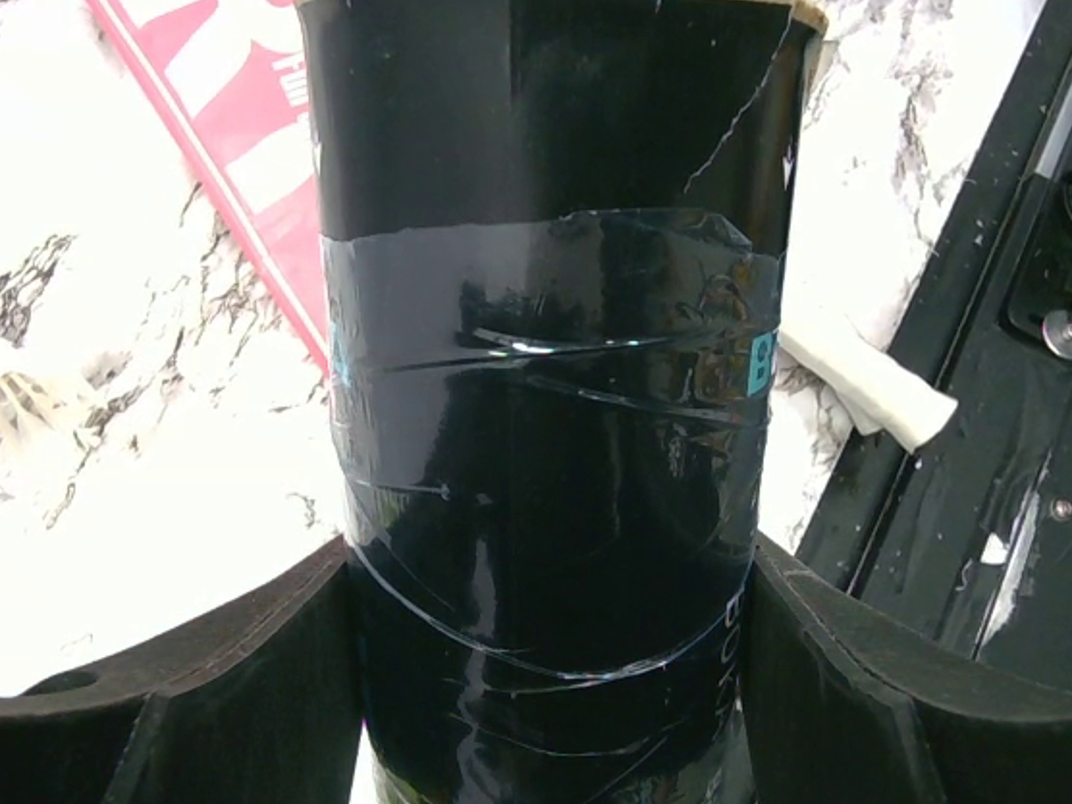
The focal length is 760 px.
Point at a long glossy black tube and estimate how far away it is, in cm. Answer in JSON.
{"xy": [558, 168], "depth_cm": 7.9}
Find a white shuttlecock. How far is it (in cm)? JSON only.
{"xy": [22, 400], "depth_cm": 33.4}
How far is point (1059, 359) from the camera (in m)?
0.41
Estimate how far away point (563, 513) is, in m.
0.09
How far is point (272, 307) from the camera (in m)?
0.36
